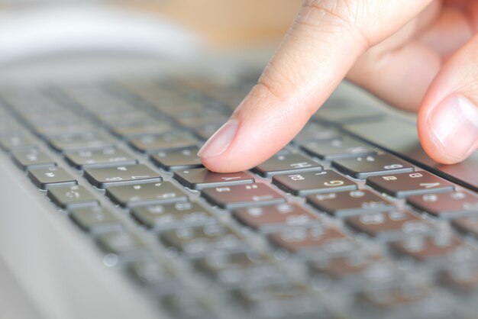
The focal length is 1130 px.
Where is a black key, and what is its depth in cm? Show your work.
Pixel: (391, 225)
Edge pixels: (346, 222), (435, 227)
Apparent size = sqrt((435 - 346)^2 + (227 - 222)^2) = 89 px
Actual size ≈ 1.7 cm
Depth = focal length * actual size / apparent size = 1130 * 1.7 / 89 = 21.6 cm
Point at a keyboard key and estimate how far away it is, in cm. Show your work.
Pixel: (409, 184)
Edge pixels: (366, 183), (453, 185)
Apparent size = sqrt((453 - 366)^2 + (185 - 183)^2) = 87 px
Actual size ≈ 1.9 cm
Depth = focal length * actual size / apparent size = 1130 * 1.9 / 87 = 24.7 cm
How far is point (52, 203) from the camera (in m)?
0.23
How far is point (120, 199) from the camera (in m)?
0.23
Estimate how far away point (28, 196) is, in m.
0.24
